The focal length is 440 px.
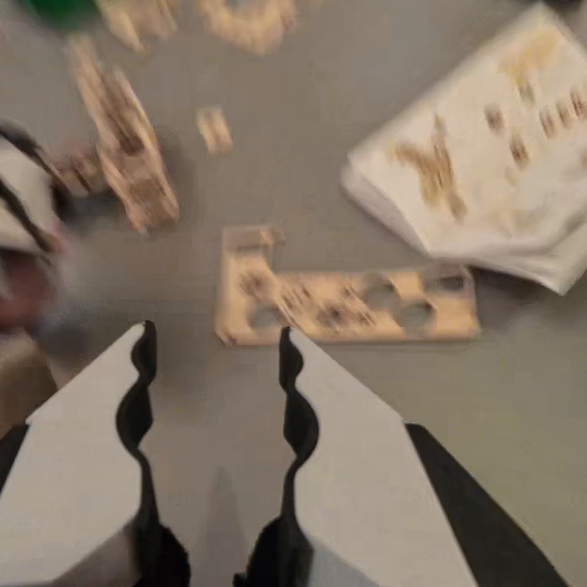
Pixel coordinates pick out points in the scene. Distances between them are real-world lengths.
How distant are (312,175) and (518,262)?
0.566 ft

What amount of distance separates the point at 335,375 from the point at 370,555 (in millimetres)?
50

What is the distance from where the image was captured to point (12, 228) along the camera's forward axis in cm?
17.5

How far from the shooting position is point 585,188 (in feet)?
1.00

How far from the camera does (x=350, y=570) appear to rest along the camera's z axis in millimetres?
61

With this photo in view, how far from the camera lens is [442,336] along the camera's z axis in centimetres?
29.7

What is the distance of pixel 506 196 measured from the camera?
0.34 metres

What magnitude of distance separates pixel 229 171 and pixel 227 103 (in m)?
0.08

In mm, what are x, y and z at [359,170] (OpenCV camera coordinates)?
(42, -82, 349)

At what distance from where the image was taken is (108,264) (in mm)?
364

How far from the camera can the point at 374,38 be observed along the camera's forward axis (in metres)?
0.46

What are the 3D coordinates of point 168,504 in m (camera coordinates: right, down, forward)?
(-0.079, 0.134, 0.254)

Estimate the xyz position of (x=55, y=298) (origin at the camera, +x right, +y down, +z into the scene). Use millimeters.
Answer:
(-200, 5, 351)

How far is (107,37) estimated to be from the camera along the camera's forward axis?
523 millimetres

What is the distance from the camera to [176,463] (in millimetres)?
268
